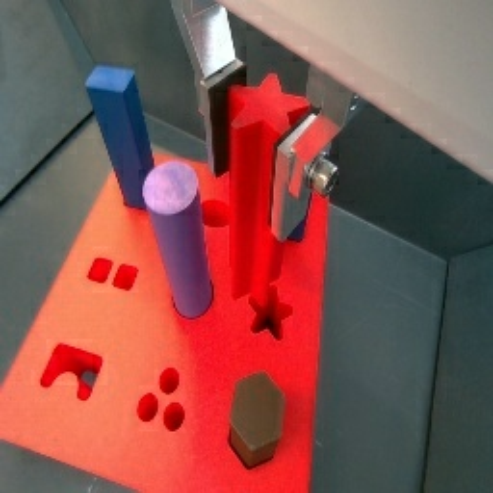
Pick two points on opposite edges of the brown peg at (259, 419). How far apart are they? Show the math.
Real size ≈ 2.9 cm
Endpoints: (230, 419), (282, 419)
Apparent size = 282 − 230 = 52 px
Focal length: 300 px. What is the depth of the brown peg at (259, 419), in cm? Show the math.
Distance from the camera = focal length × real size ÷ apparent size = 300 × 2.9 ÷ 52 = 16.7 cm
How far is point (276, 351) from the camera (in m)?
0.23
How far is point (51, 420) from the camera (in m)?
0.21
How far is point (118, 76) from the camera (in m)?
0.23
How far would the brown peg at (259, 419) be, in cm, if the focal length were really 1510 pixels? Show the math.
Distance from the camera = focal length × real size ÷ apparent size = 1510 × 2.9 ÷ 52 = 84.2 cm
